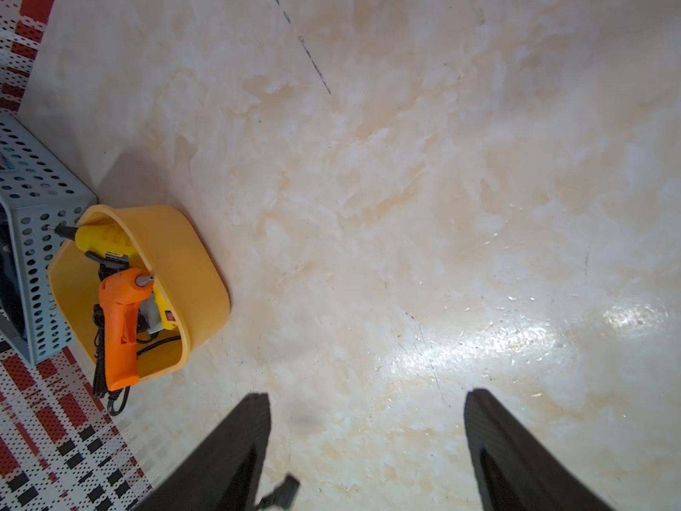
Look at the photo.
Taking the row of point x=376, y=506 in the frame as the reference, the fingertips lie above it.
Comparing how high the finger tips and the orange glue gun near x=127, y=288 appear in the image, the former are lower.
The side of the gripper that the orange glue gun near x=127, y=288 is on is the left.
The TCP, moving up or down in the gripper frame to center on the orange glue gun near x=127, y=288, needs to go 6 cm down.
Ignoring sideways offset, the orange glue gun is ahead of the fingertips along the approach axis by 17 cm.
